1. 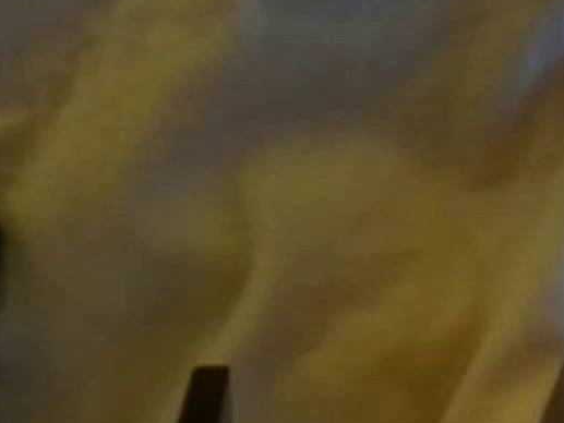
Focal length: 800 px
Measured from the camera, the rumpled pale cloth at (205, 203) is 18 cm away.
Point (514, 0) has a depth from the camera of 17 cm.
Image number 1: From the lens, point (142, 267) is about 19 cm away.
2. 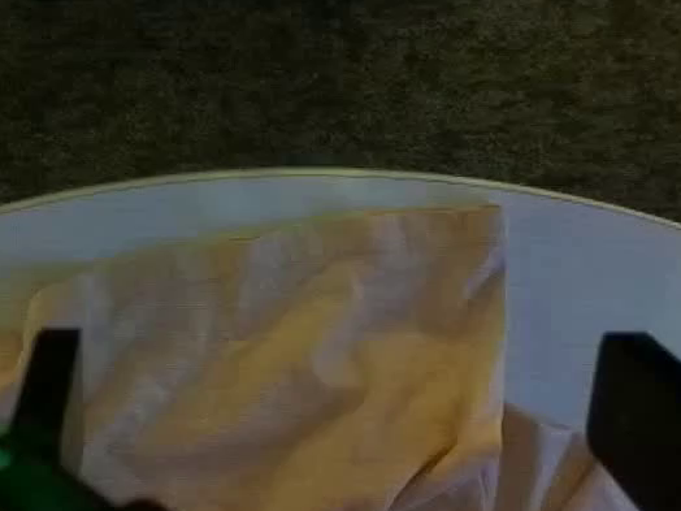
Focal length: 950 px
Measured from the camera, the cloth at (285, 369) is 52 cm away.
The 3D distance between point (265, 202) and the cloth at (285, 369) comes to 9 cm.
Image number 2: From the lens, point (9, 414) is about 48 cm away.
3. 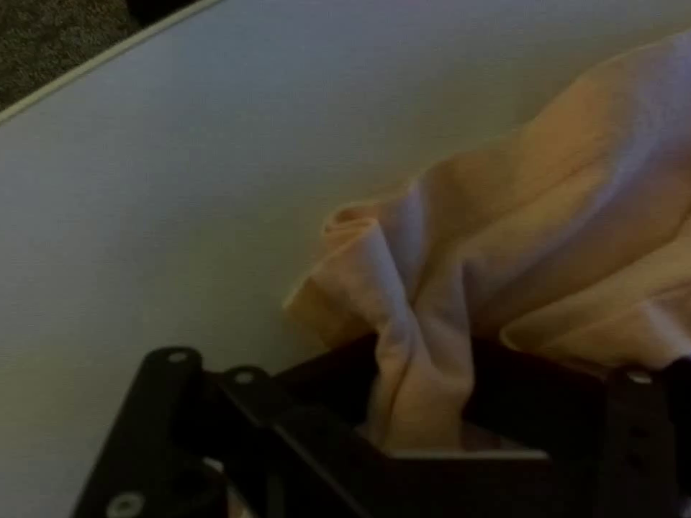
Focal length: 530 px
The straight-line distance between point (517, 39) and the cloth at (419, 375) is 9 cm.
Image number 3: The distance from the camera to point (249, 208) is 14 cm.
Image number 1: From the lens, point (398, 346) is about 18 cm away.
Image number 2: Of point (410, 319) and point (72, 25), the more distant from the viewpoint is point (72, 25).
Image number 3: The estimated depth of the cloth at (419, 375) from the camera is 12 cm.
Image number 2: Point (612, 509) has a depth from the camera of 57 cm.
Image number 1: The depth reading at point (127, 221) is 19 cm.
